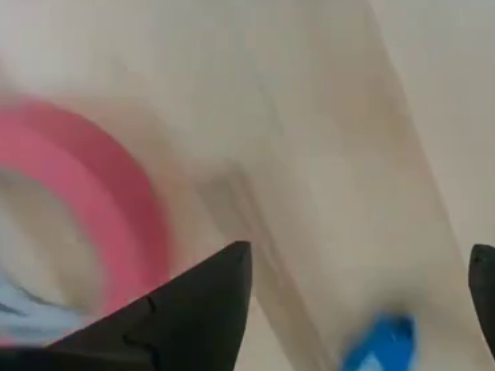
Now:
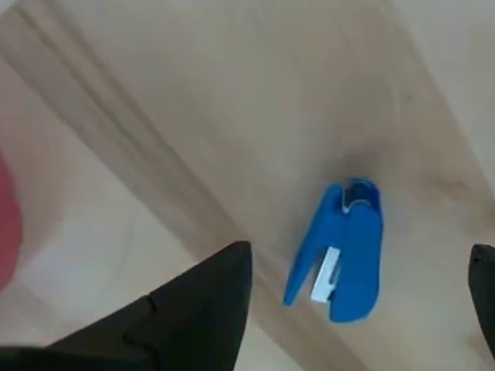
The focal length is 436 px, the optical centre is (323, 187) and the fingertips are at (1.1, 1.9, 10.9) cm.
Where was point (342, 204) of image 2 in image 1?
[390, 333]
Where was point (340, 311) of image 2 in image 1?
out of view
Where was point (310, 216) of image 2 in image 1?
[363, 334]
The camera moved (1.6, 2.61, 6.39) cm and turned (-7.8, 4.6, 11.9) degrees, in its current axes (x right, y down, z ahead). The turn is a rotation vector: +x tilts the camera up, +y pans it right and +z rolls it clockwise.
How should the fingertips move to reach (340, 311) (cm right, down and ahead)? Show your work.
Match in image 1: out of view, so can't triangulate
Depth by eye ≈ 11.7 cm
Right of the camera = (x - centre x) * depth / focal length = (340 - 323) * 11.7 / 436 = 0.5 cm
Down from the camera = (y - centre y) * depth / focal length = (311 - 187) * 11.7 / 436 = 3.3 cm
From the fingertips = (right, down, depth) - fingertips = (0.5, 3.3, 11.7) - (1.1, 1.9, 10.9) = (-0.6, 1.4, 0.8) cm
Would closing now pinch that exact spot? maybe
